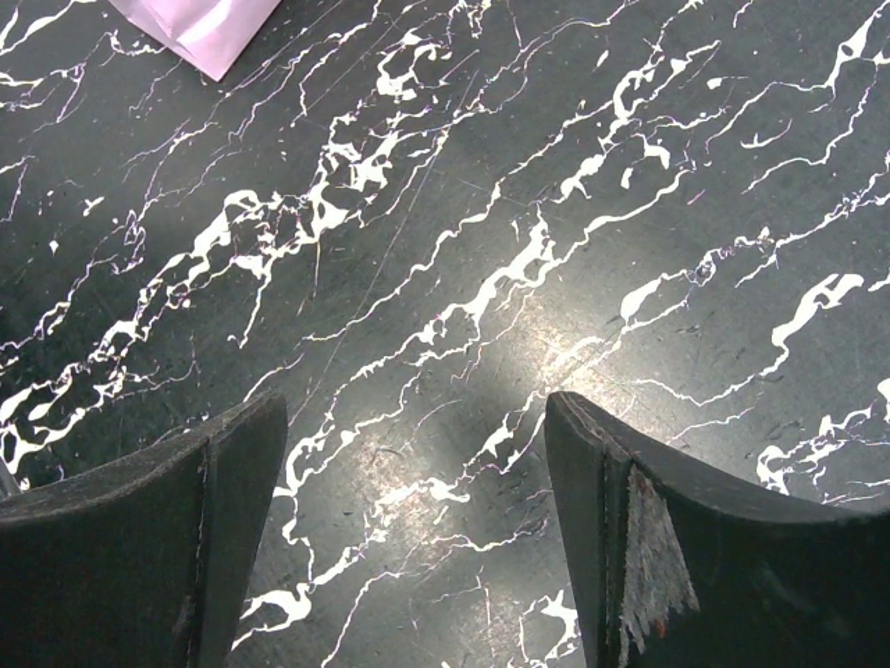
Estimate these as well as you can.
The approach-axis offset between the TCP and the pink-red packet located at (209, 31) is 24 cm.
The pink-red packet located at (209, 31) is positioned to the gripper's left.
